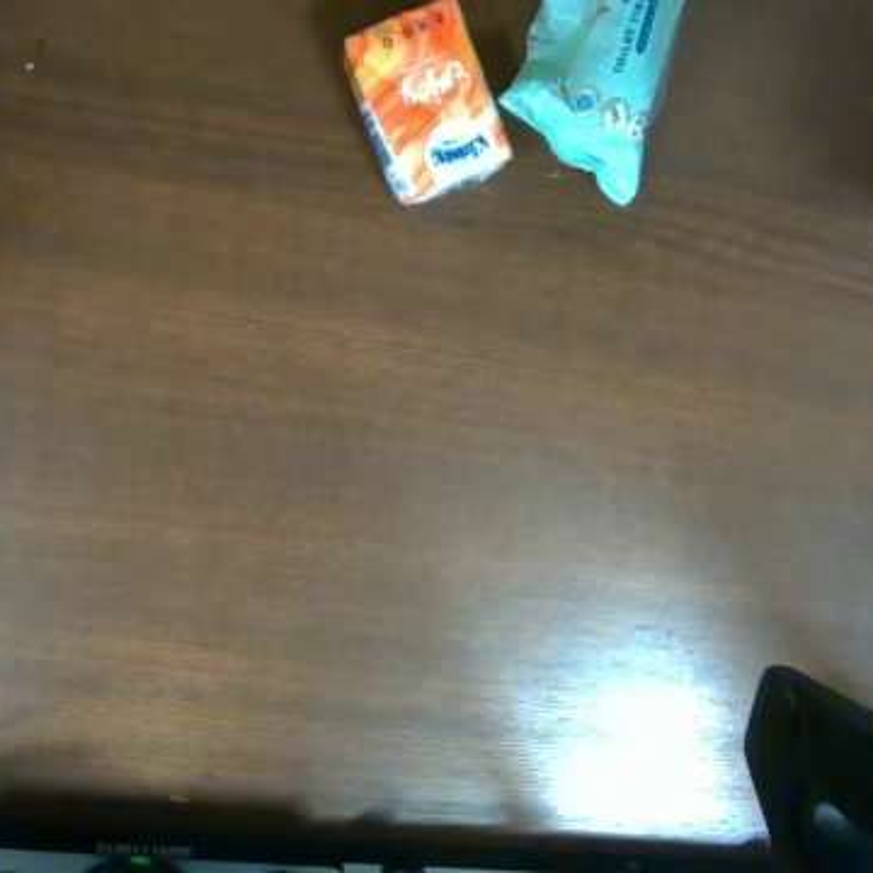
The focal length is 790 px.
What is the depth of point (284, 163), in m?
0.365
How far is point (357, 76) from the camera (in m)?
0.341
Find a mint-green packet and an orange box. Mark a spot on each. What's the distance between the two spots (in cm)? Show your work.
Mint-green packet: at (588, 93), depth ~ 33.8 cm
Orange box: at (415, 71), depth ~ 34.1 cm
Gap across the image ~ 7.5 cm
Depth gap = 34.1 - 33.8 = 0.3 cm
Total distance = sqrt(gap across the image**2 + depth gap**2) = sqrt(7.5**2 + 0.3**2) = 7.5 cm
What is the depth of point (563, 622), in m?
0.415
